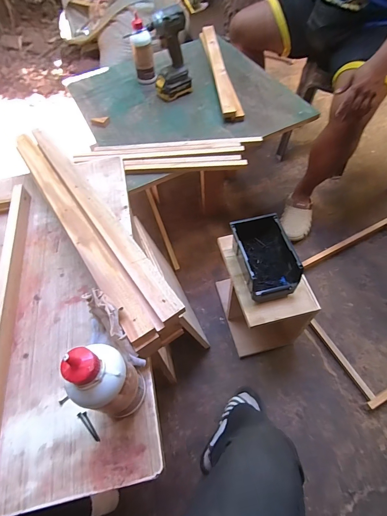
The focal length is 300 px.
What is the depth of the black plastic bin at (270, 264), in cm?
78.2
